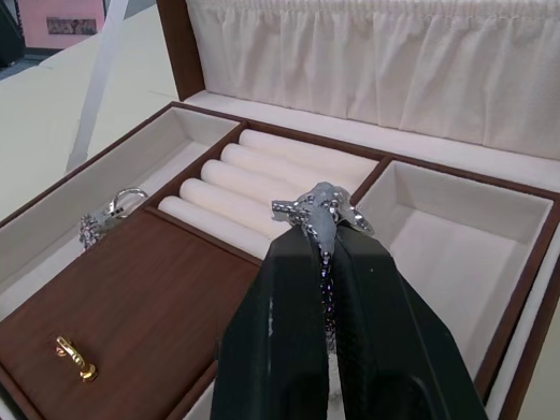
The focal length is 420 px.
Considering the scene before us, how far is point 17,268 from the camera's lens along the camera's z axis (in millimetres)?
216

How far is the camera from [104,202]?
24.2cm

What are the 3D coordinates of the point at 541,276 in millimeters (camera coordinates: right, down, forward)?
(80, 20, 126)

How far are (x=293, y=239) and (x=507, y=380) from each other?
0.071 m

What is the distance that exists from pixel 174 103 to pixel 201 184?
9.2cm

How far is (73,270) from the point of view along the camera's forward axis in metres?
0.168

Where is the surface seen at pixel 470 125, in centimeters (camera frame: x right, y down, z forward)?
(8.1, -3.6, 17.7)

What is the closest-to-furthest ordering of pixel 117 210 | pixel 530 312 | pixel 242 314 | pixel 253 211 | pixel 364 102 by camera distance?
pixel 242 314, pixel 530 312, pixel 253 211, pixel 364 102, pixel 117 210

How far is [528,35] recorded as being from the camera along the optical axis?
0.148 m

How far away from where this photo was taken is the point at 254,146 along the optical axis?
0.698 ft

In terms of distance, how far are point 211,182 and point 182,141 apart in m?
0.080

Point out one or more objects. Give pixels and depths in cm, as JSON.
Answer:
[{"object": "wrinkly pocket", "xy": [395, 56], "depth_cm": 18.4}, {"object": "tray", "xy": [104, 313], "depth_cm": 14.9}]

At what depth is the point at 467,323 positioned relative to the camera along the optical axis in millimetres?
143

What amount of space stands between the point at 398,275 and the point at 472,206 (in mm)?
112

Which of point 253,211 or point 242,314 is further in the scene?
point 253,211

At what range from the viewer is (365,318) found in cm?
6.3

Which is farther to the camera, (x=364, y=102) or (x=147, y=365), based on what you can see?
(x=364, y=102)

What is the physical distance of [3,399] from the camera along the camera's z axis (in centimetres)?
13.7
